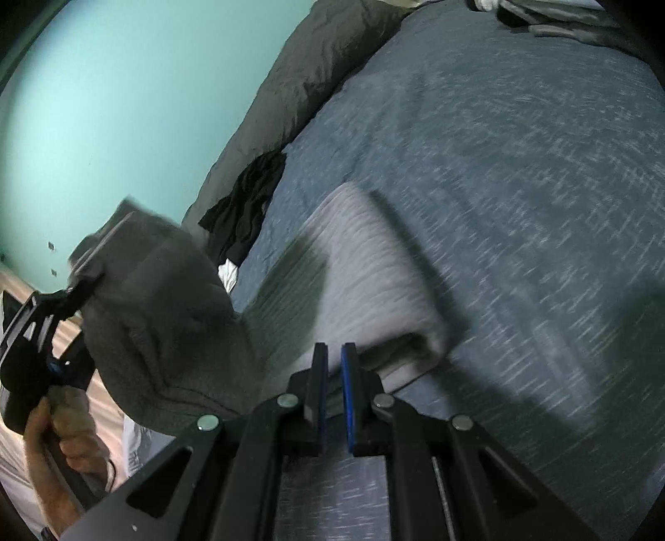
1. Estimate depth: the point at (x=386, y=168). Tell me briefly.
Around 0.309 m.
2. Let me know the depth of the point at (x=362, y=441). Tell me briefly.
Maybe 0.064 m.
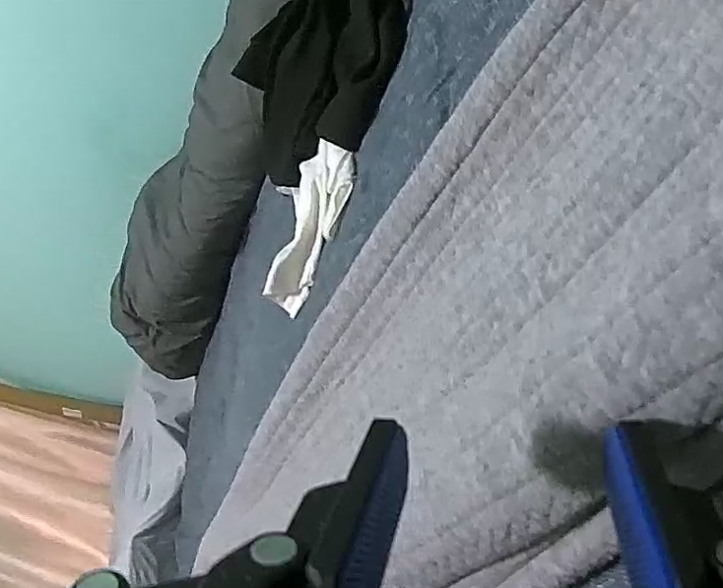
3. Estimate depth: the point at (x=180, y=403). Tell me briefly.
Around 1.391 m.
4. Let me know the depth of the point at (x=344, y=535). Tell me briefly.
Maybe 0.091 m.
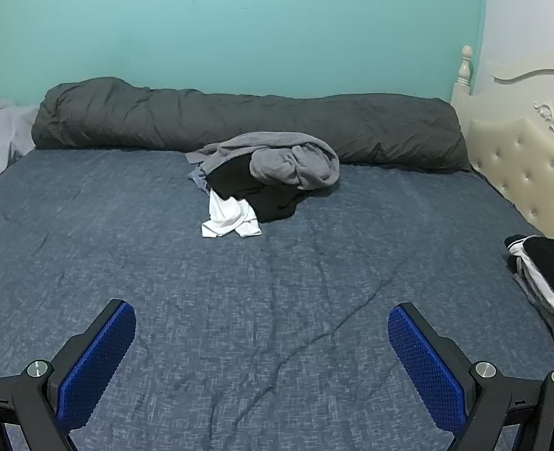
5. Estimate depth: the point at (x=237, y=113). Tell me briefly.
Around 1.064 m.
6. Let me know the depth of the point at (x=252, y=231). Tell me briefly.
Maybe 0.738 m.
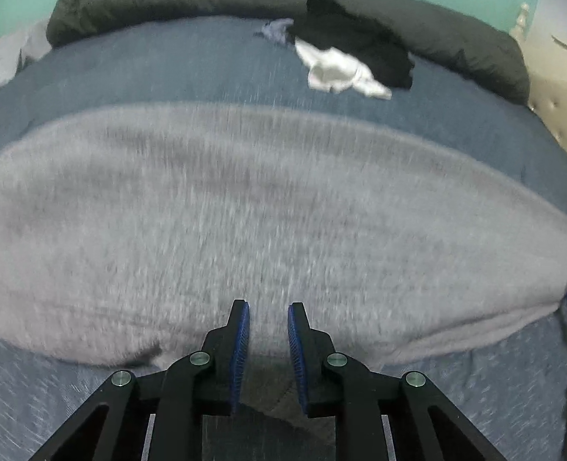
7. Estimate depth: the point at (x=296, y=440). Tell me briefly.
Around 0.109 m.
8. Let me know the depth of the point at (x=325, y=355). Tell me briefly.
Maybe 0.083 m.
